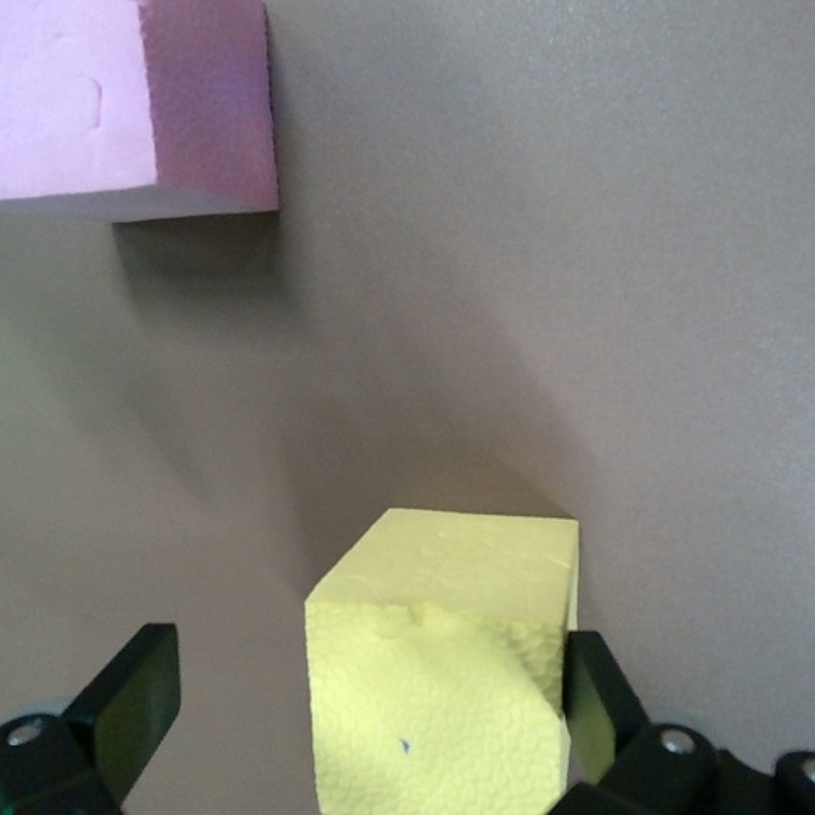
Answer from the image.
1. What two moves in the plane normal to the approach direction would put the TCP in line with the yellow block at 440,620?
right 16 millimetres / up 20 millimetres
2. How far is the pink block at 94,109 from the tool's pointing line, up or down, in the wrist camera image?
up 132 millimetres
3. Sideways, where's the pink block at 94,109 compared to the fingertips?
left 62 millimetres
